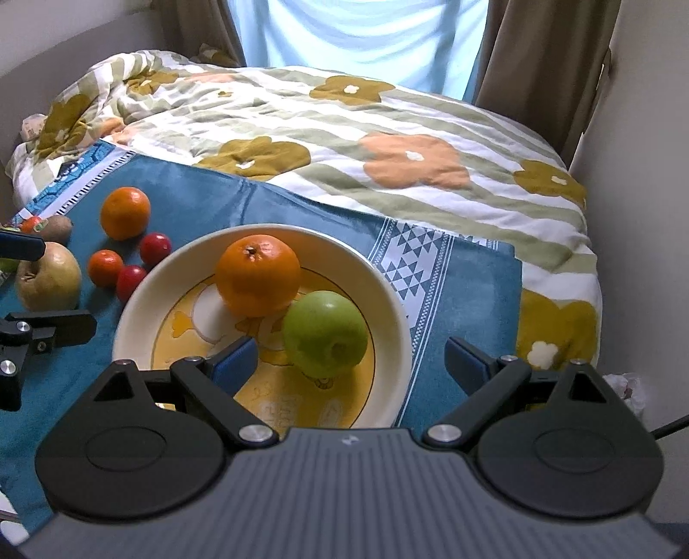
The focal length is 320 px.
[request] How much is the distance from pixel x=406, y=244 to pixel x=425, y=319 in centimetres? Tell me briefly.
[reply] The estimated distance from pixel x=425, y=319 to pixel x=406, y=244 is 8.2 cm.
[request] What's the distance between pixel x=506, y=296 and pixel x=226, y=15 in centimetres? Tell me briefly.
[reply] The distance separating pixel x=506, y=296 and pixel x=226, y=15 is roughly 179.7 cm.
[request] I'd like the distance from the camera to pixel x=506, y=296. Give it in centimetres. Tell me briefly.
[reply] The depth of pixel x=506, y=296 is 25.5 cm.
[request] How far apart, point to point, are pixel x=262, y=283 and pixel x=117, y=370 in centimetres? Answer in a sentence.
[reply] Taking depth into account, pixel x=262, y=283 and pixel x=117, y=370 are 13.2 cm apart.
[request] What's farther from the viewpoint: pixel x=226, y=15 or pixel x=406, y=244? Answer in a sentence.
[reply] In terms of distance to the camera, between pixel x=226, y=15 and pixel x=406, y=244 the larger belongs to pixel x=226, y=15.
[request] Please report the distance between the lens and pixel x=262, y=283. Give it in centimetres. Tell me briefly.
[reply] Pixel x=262, y=283 sits 20.2 cm from the camera.
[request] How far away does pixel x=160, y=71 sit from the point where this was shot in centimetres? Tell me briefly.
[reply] The camera sees pixel x=160, y=71 at a depth of 107.4 cm.
